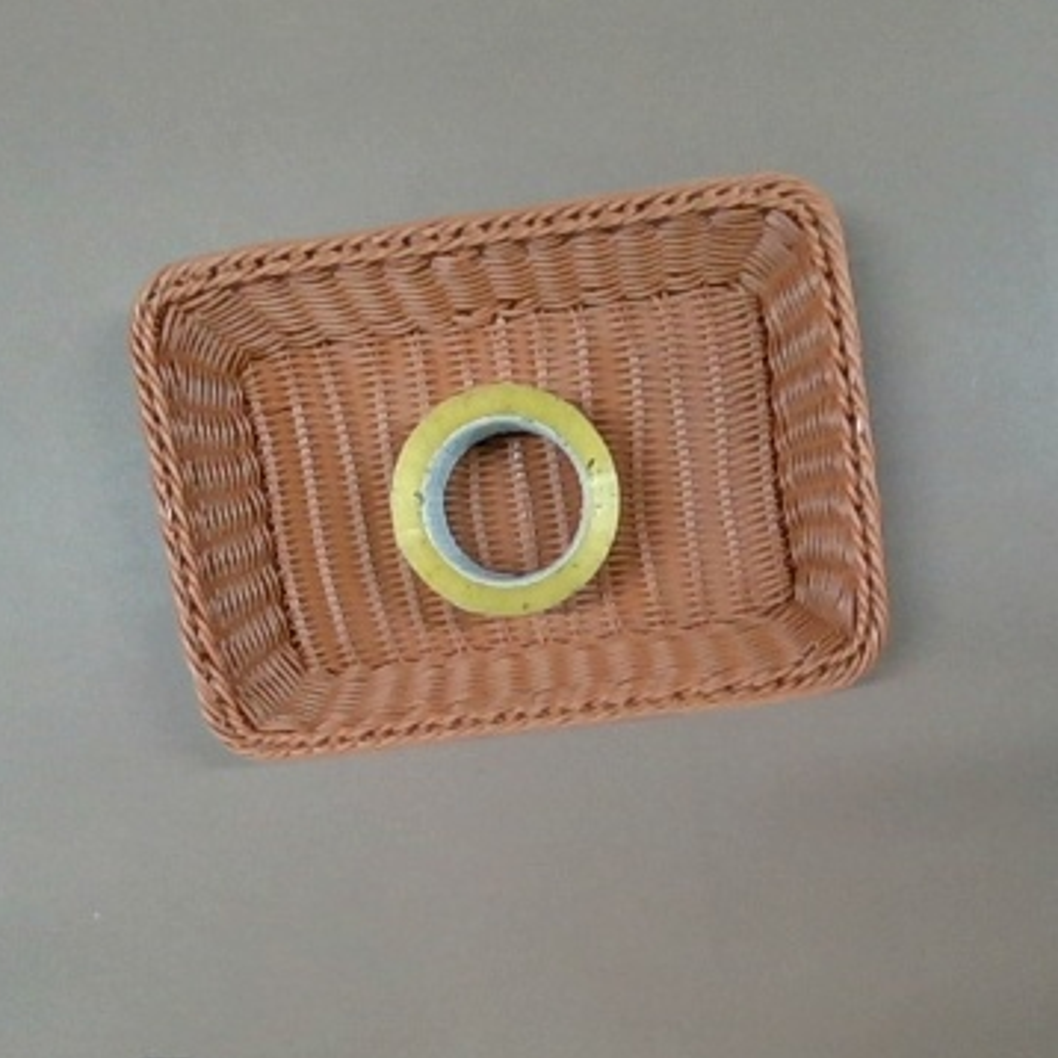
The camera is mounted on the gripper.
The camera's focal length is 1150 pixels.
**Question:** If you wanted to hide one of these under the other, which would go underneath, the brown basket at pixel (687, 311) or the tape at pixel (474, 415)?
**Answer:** the tape

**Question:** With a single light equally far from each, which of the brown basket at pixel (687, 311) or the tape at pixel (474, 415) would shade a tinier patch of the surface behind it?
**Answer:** the tape

